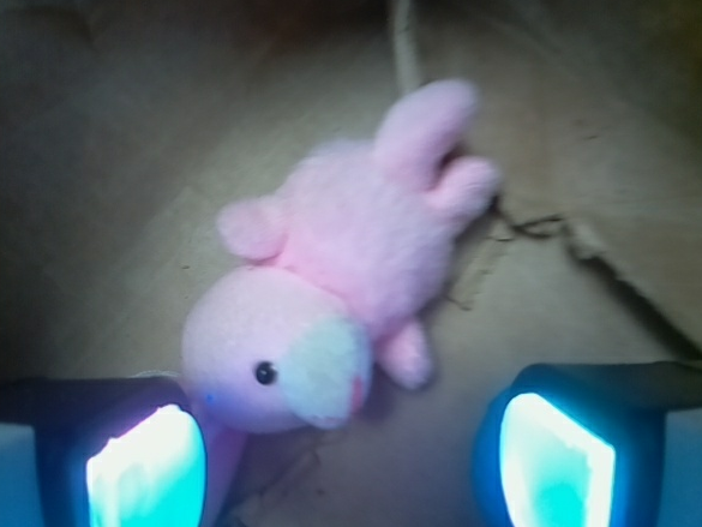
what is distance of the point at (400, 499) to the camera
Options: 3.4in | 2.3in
3.4in
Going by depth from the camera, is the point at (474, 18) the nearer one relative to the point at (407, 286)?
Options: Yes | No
No
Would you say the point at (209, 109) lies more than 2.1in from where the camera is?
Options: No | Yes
Yes
